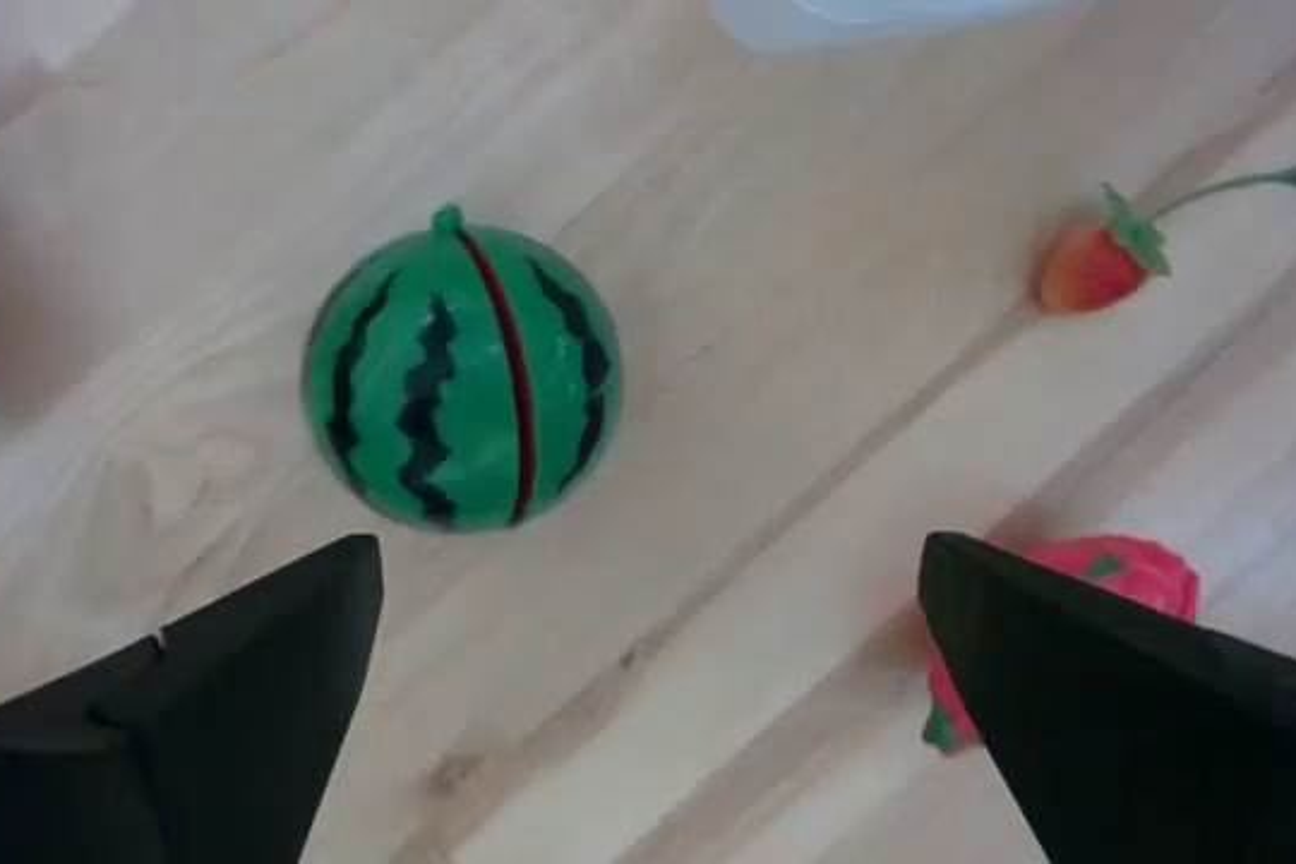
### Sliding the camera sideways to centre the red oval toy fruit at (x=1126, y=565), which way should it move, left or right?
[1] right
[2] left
1

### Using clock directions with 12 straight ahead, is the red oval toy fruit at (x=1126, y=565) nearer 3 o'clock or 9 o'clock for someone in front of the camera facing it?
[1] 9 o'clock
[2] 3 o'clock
1

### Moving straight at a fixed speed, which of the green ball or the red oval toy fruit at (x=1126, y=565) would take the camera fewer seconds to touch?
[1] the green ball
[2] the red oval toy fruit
1

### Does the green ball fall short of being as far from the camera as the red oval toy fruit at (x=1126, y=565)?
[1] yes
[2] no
1

